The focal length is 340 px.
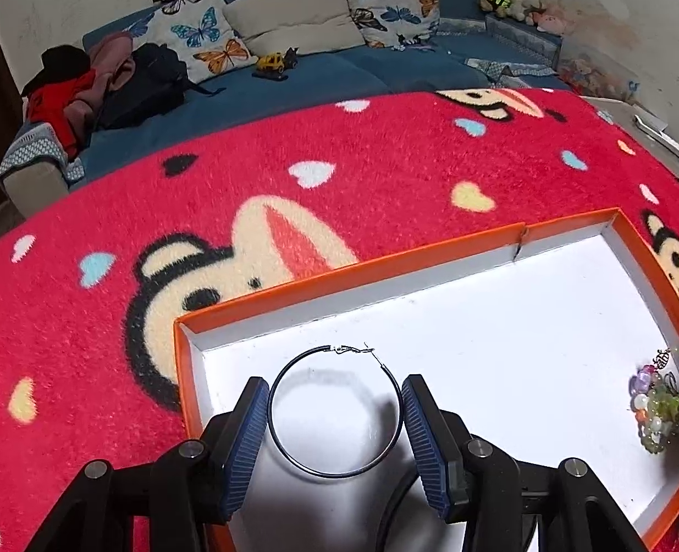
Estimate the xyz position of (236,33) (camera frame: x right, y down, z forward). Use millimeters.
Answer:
(-442, -1070, 1153)

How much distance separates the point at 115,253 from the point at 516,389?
0.24 meters

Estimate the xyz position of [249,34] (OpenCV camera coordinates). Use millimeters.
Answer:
(-384, -1060, 1168)

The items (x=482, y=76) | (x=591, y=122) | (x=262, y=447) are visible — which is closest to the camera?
(x=262, y=447)

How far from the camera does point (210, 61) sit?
107.1 cm

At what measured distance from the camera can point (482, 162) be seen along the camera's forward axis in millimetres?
238

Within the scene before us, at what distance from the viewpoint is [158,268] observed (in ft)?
0.58

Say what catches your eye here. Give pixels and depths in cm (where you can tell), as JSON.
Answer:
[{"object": "hoop earring", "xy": [335, 474]}, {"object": "red rug", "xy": [390, 171], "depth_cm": 22.5}, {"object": "bead bracelets", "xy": [662, 411]}, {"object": "orange tray", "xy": [675, 298]}]

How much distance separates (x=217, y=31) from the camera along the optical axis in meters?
1.08

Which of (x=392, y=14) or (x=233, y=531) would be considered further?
(x=392, y=14)

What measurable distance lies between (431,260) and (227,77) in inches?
51.19

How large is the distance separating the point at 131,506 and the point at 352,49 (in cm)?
166.2

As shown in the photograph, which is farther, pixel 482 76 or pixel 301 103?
pixel 482 76

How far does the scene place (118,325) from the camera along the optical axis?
6.15 inches

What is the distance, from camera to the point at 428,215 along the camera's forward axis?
20.2cm

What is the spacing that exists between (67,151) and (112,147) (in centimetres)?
16.9

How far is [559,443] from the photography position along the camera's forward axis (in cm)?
12.2

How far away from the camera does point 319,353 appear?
0.480 feet
